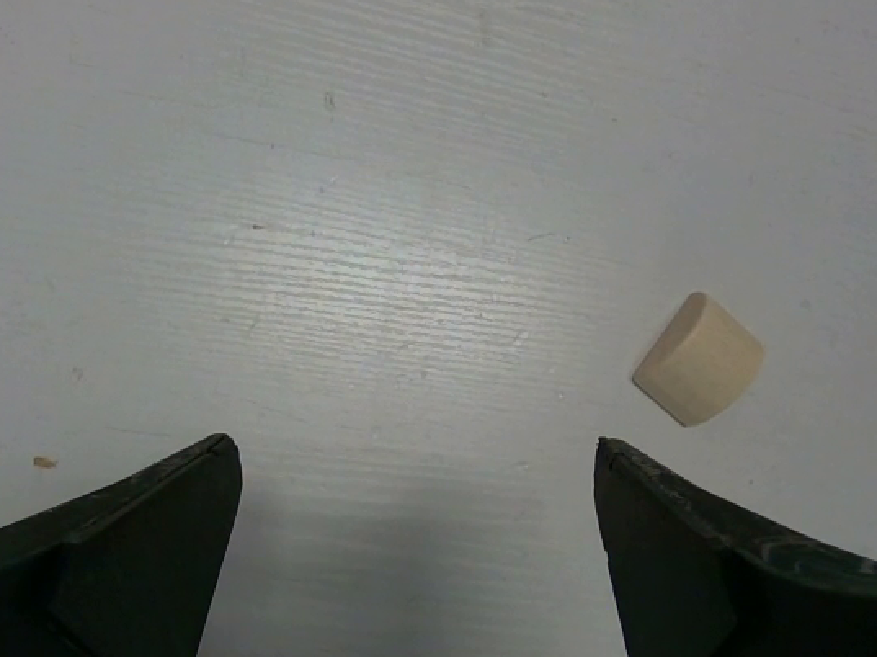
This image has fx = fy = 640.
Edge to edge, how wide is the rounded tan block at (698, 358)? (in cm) Around 3.5 cm, I'd say.
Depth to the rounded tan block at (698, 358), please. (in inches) Close to 8.8 in.
